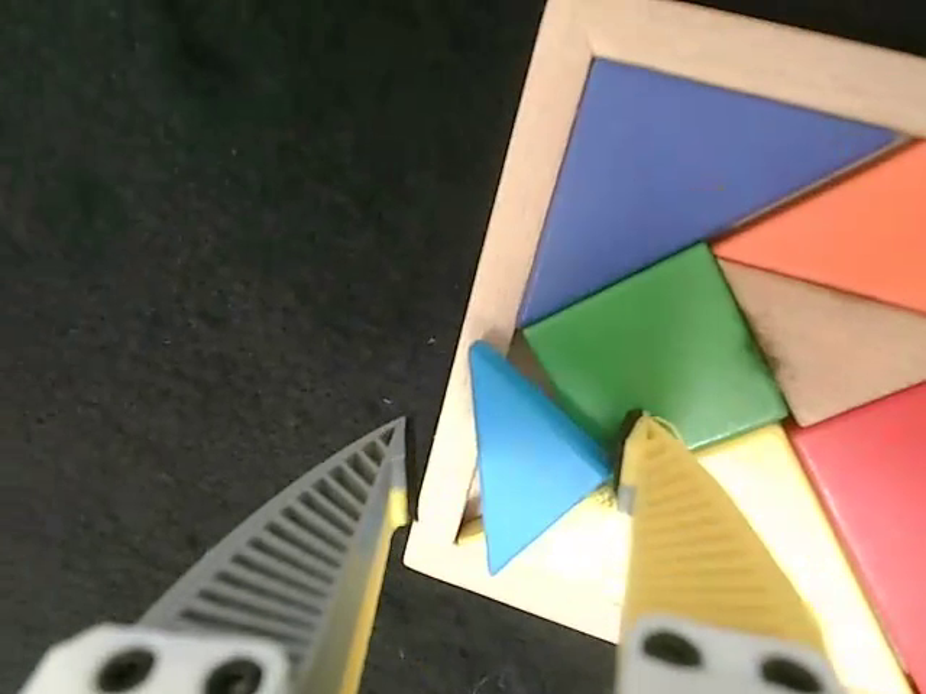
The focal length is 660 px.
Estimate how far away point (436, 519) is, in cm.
14.4
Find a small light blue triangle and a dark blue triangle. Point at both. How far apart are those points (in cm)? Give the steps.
Small light blue triangle: pixel (528, 450), depth ≈ 12.5 cm
Dark blue triangle: pixel (666, 161), depth ≈ 11.3 cm
Offset in the image plane ≈ 5.6 cm
Depth offset = 12.5 − 11.3 = 1.2 cm
Distance = √(offset in the image plane² + depth offset²) = √(5.6² + 1.2²) = 5.7 cm
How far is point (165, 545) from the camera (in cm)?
17.3
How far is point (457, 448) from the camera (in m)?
0.138
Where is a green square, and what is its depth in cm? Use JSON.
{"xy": [659, 349], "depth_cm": 12.1}
